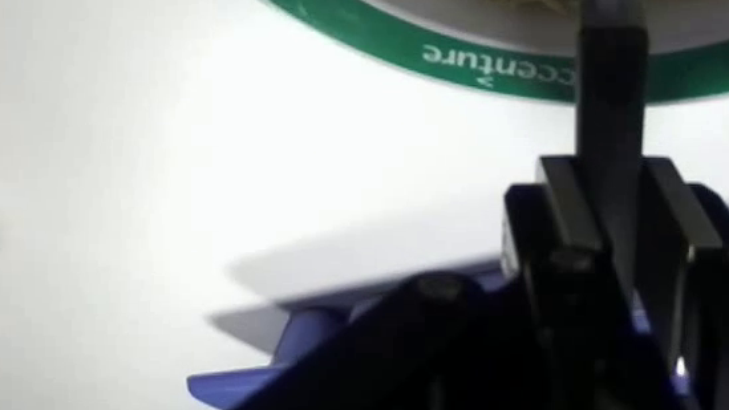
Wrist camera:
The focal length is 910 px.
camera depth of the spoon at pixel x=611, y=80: 15.4 centimeters
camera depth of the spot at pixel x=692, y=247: 12.9 centimeters
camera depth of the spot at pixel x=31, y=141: 37.9 centimeters
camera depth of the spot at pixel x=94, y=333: 58.6 centimeters
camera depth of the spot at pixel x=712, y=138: 27.2 centimeters
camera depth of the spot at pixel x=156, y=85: 32.0 centimeters
